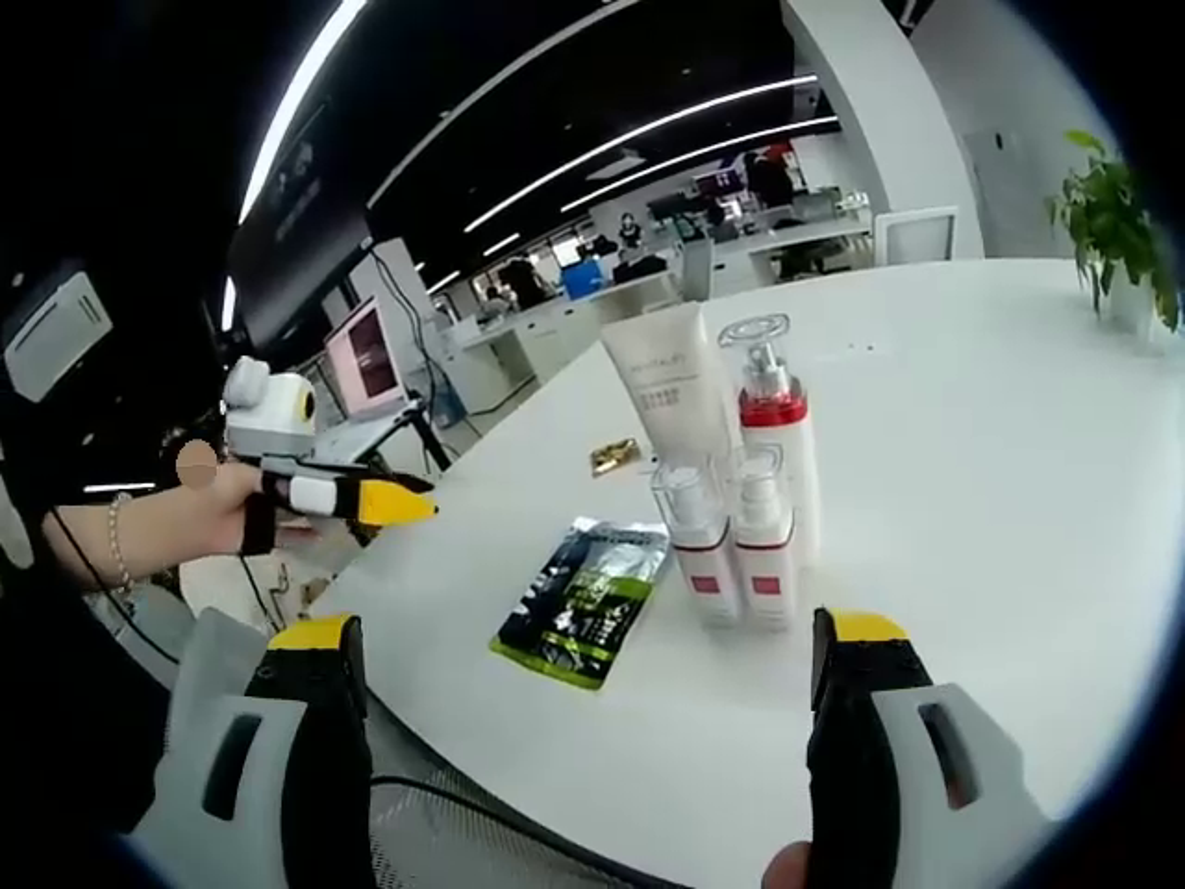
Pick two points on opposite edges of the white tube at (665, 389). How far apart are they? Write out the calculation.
Real span ≈ 5.3 cm
Edges: (634, 402), (721, 369)
Span in the image = √((721 - 634)² + (402 - 369)²) = 93 px
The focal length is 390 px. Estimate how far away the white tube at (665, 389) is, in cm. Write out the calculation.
Distance from the camera = focal length · real span / span in the image = 390 · 5.3 / 93 = 22.2 cm
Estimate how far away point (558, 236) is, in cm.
480.7
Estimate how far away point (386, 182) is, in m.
2.776
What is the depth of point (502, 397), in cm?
398.7
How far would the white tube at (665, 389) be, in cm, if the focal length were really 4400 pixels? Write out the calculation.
Distance from the camera = focal length · real span / span in the image = 4400 · 5.3 / 93 = 250.8 cm
